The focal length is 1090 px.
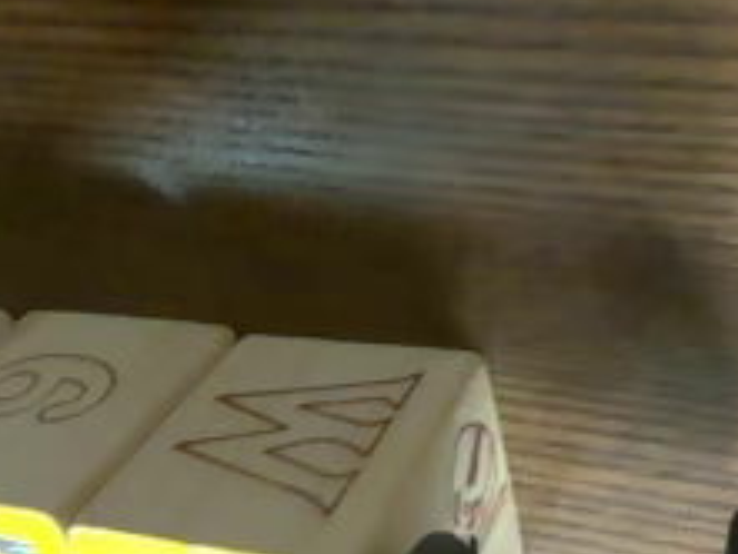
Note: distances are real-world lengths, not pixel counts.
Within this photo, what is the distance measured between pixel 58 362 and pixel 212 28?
0.044 m

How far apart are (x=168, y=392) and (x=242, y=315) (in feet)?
0.040

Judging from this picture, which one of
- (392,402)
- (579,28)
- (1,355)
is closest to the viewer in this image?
(579,28)

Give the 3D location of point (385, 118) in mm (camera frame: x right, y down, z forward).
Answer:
(2, -15, 103)

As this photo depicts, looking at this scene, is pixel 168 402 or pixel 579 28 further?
pixel 168 402

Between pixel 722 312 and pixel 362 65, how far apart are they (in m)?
0.041

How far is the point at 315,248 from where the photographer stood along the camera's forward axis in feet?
0.380

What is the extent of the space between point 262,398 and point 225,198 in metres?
0.021

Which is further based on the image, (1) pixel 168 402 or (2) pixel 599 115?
(1) pixel 168 402

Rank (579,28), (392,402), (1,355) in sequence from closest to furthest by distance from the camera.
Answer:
(579,28) < (392,402) < (1,355)

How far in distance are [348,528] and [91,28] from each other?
2.21 inches

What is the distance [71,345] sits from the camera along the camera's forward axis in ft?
0.431

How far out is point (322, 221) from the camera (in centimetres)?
11.4

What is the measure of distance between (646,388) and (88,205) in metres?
0.065

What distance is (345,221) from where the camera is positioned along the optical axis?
0.112 m

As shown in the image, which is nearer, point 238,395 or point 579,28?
point 579,28

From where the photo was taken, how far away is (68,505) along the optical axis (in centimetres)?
10.7

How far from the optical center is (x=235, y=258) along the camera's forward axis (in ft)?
0.400

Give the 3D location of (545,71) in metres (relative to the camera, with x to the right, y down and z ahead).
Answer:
(0.016, -0.018, 0.093)

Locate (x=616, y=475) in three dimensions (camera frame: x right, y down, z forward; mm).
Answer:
(26, 21, 114)

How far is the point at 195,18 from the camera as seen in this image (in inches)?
4.21

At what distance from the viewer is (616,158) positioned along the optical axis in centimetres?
9.5

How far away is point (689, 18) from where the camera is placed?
0.085 metres
